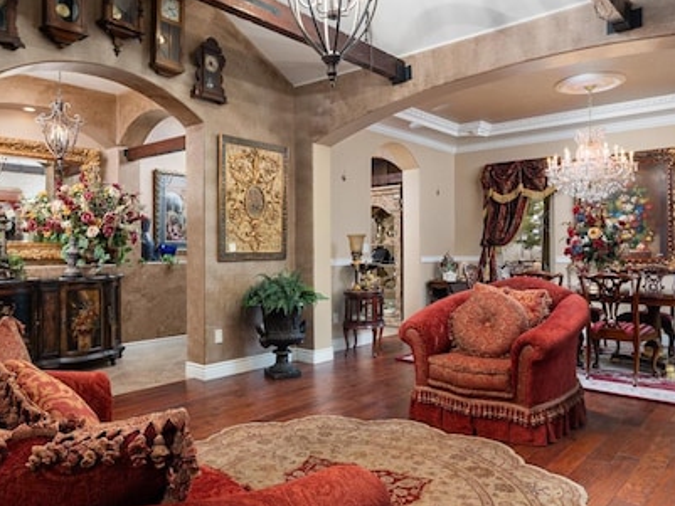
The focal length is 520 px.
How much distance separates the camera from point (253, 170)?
198 inches

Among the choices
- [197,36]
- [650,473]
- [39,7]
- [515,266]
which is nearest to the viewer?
[650,473]

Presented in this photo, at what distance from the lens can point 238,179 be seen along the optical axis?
4.89 meters

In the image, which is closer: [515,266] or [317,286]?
[317,286]

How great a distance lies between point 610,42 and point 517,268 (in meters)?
4.08

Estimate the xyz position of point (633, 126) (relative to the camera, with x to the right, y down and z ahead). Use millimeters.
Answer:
(3682, -1577, 6650)

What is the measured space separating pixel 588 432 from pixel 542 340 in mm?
786

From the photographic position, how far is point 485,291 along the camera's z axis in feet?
11.9

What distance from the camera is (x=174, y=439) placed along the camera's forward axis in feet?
2.96

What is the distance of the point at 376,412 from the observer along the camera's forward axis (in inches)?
148

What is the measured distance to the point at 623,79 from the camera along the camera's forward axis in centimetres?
547

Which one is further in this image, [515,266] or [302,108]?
[515,266]

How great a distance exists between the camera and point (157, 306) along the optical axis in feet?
21.2

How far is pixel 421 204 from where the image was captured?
7453mm

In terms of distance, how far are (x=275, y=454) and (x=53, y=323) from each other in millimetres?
2766

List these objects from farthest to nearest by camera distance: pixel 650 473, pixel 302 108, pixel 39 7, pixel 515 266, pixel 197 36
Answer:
pixel 515 266 > pixel 302 108 > pixel 197 36 > pixel 39 7 > pixel 650 473

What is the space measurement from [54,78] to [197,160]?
2.52m

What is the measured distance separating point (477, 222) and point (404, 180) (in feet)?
4.44

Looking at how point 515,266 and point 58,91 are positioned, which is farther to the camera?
point 515,266

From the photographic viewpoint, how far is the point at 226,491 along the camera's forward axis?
1387 mm

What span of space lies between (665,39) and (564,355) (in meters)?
2.19

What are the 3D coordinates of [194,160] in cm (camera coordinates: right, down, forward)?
(-131, -85, 472)

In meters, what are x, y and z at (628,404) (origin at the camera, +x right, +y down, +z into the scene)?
(2.15, 1.12, 3.98)
